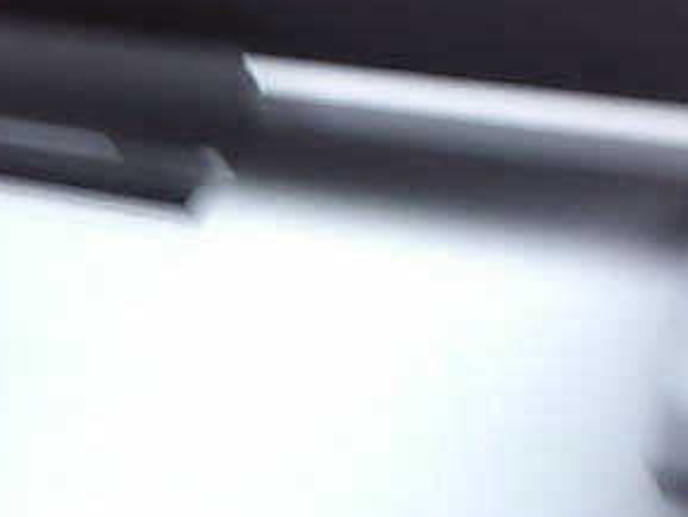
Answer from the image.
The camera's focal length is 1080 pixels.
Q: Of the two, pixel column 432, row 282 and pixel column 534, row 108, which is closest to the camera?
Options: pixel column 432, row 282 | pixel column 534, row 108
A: pixel column 432, row 282
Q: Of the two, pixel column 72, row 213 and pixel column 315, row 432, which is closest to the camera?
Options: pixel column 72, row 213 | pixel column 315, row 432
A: pixel column 315, row 432
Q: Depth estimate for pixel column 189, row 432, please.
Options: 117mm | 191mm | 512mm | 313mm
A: 512mm
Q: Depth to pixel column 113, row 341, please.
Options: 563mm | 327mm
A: 563mm
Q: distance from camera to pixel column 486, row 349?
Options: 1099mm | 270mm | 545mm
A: 545mm
